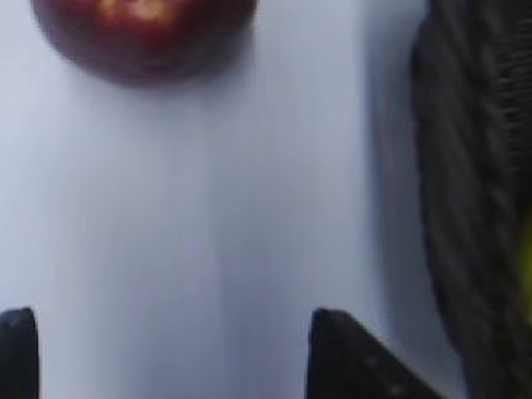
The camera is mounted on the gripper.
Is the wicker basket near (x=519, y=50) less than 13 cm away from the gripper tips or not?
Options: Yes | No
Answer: No
